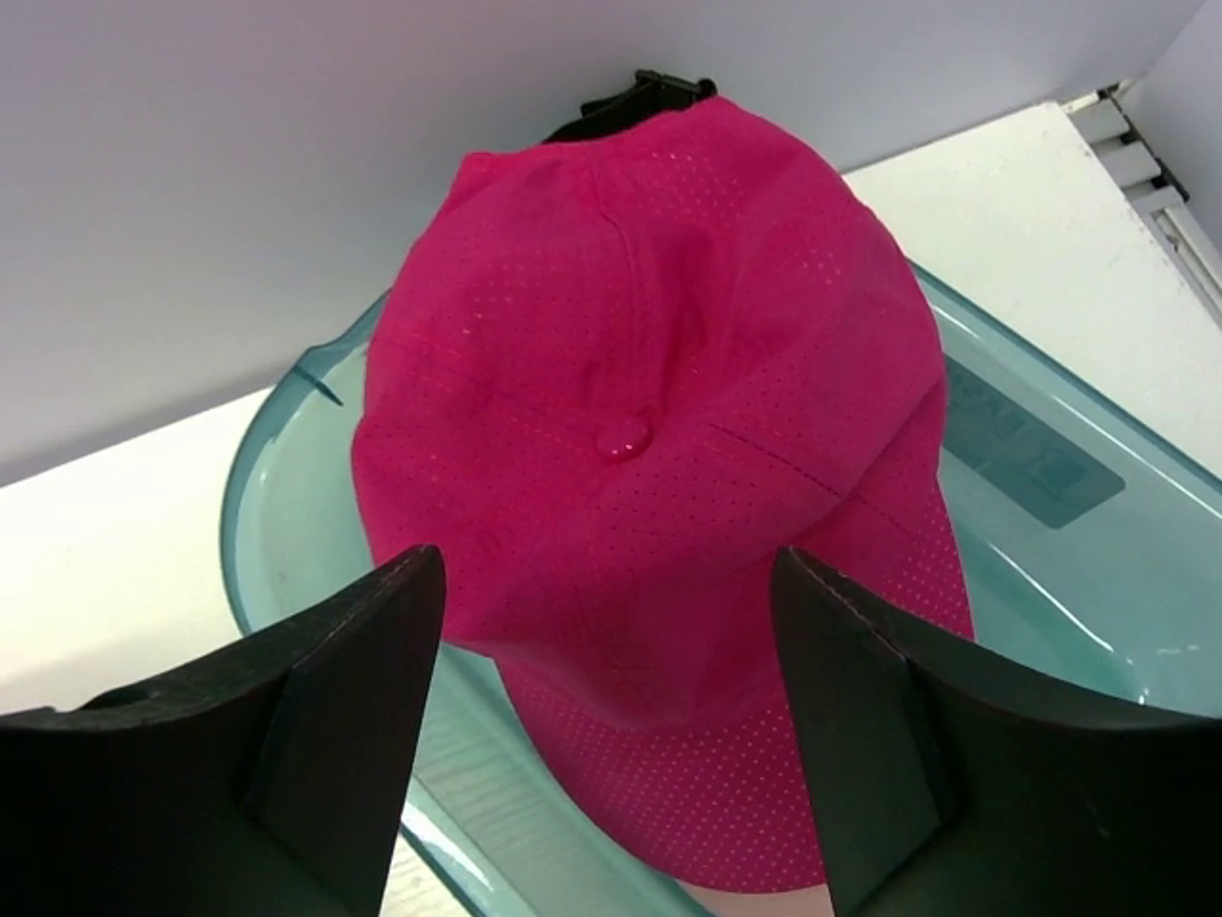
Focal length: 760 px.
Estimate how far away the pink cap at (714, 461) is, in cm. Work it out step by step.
Physical size ≈ 15.5 cm
Edge pixels: (482, 652), (921, 292)
Apparent size = √((921 − 482)² + (652 − 292)²) = 568 px
Depth = focal length × physical size / apparent size = 760 × 15.5 / 568 = 20.7 cm
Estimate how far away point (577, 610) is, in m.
0.169
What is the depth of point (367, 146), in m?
0.256
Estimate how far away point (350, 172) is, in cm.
26.4
